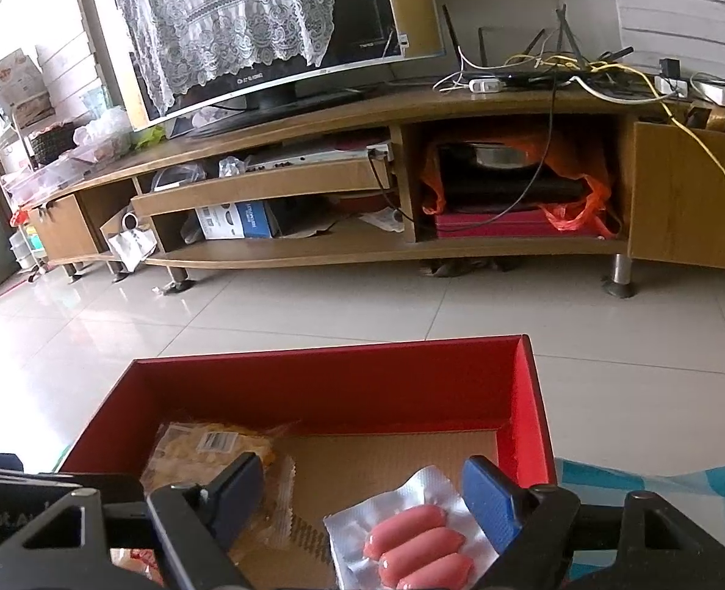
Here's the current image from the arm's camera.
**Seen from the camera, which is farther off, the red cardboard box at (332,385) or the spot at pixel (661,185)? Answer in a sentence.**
In this photo, of the red cardboard box at (332,385) and the spot at pixel (661,185), the more distant one is the spot at pixel (661,185).

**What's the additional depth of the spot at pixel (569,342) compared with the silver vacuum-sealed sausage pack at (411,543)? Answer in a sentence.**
Along the viewing axis, the spot at pixel (569,342) lies beyond the silver vacuum-sealed sausage pack at (411,543) by 545 mm.

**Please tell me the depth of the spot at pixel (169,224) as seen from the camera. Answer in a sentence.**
The distance between the lens and the spot at pixel (169,224) is 1168 mm.

